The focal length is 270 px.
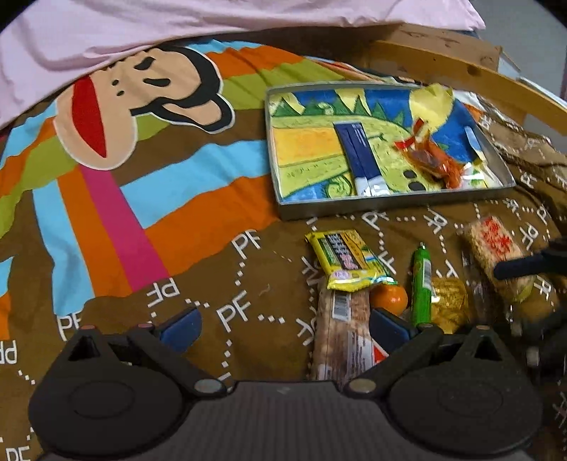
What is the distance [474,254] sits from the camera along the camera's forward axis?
224 millimetres

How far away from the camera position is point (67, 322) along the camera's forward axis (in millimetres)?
155

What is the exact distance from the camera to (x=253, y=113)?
0.373 meters

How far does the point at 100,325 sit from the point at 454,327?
0.974ft

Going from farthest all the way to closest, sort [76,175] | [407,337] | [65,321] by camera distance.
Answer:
[76,175], [65,321], [407,337]

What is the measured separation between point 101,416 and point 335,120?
0.438 metres

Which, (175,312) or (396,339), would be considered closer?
(396,339)

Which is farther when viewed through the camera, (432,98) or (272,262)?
(432,98)

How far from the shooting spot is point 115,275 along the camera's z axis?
0.225 meters

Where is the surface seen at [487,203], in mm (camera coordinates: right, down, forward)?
(280, -60, 282)

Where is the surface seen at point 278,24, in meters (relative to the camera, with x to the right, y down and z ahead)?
(-0.017, -0.474, 0.412)

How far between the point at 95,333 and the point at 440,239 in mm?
302

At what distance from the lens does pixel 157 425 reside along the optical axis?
4.2cm

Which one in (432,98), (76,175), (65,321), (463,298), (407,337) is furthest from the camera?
(432,98)

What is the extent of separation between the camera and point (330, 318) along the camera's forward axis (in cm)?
17.9

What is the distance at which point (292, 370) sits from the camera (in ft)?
0.569

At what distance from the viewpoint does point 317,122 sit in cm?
38.2

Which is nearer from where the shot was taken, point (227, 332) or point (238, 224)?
point (227, 332)

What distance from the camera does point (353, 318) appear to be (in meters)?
0.182

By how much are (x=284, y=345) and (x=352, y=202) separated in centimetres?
17.0

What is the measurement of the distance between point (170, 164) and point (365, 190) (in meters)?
0.240

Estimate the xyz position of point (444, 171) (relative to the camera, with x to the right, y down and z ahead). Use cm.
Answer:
(20.8, -9.9, 29.0)

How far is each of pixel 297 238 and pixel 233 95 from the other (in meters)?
0.272
